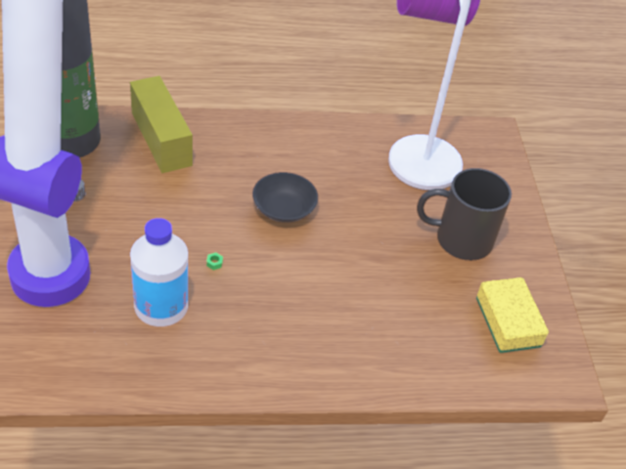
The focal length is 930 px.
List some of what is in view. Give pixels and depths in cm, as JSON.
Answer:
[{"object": "mug", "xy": [465, 221], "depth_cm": 119.0}, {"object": "bottle", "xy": [159, 275], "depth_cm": 104.9}, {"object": "bowl", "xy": [285, 196], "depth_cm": 128.1}, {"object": "block", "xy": [161, 124], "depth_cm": 127.4}]

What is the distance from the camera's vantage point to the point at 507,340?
3.678ft

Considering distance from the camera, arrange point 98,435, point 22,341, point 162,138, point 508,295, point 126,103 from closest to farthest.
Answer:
point 22,341 < point 508,295 < point 162,138 < point 98,435 < point 126,103

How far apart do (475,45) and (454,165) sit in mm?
1412

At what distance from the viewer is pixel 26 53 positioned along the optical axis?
2.980ft

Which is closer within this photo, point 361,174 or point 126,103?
point 361,174

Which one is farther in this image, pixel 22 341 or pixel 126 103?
pixel 126 103

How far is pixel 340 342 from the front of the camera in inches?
44.49

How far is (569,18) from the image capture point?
2.797 m

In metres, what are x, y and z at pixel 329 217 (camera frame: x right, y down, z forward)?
(0.022, -0.023, 1.268)

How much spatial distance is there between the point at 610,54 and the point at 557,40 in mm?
158

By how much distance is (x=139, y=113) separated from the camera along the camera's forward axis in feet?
4.346

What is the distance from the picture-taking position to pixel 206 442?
1732 mm

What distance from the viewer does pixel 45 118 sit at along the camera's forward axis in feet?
3.143

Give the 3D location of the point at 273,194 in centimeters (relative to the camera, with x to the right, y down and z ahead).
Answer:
(-5.5, -5.5, 127.9)

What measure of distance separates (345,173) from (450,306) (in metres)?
0.264

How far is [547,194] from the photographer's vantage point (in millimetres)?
2269

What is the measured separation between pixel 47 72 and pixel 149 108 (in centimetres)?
36.5
